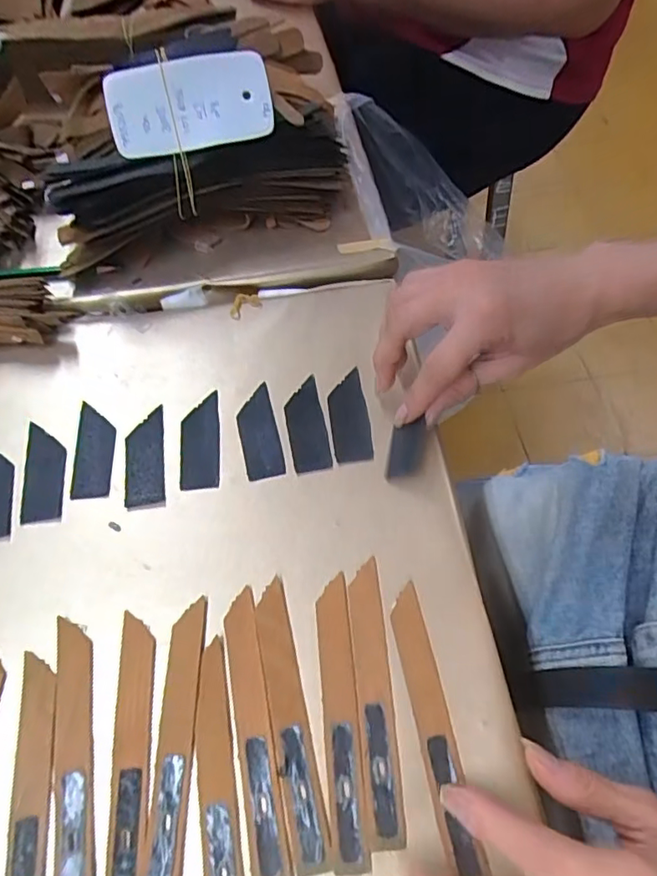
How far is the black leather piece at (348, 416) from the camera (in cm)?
35.1
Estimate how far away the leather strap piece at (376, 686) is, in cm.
27.3
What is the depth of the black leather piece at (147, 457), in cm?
33.9
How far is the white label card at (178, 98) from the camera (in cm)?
37.8
